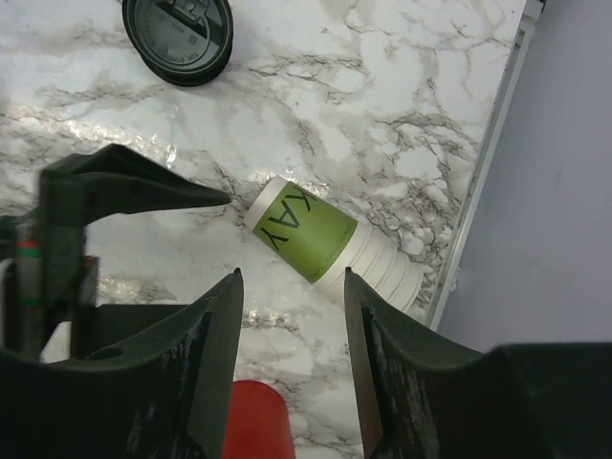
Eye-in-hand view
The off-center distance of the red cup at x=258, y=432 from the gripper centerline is 4.1 cm left.
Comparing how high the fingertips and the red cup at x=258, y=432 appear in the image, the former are higher.
